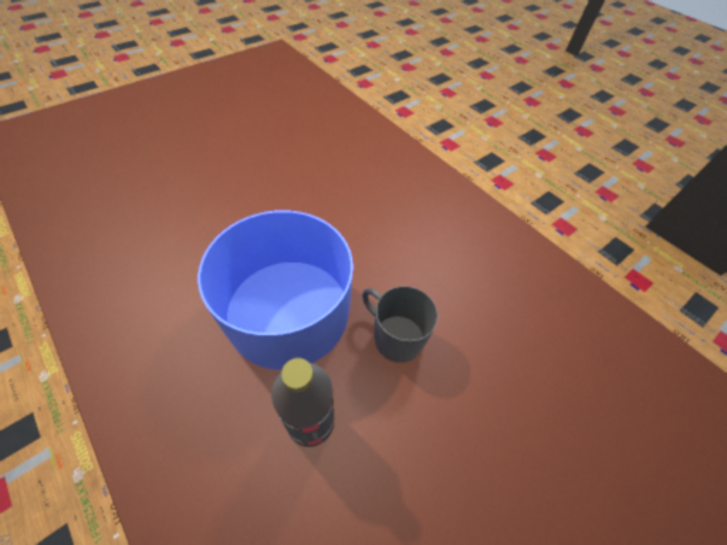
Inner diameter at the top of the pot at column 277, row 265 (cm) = 20.4 cm
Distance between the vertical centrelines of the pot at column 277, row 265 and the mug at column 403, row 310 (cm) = 18.9 cm
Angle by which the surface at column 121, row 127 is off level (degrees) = 0 deg
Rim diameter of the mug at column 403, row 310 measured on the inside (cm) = 8.7 cm
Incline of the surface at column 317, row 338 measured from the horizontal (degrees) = 88 deg
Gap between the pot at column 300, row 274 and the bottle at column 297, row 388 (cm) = 4.3 cm
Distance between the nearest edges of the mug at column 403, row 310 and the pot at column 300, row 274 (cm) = 1.9 cm
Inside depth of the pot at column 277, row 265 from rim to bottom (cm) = 12.7 cm
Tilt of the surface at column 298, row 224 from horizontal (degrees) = 89 deg
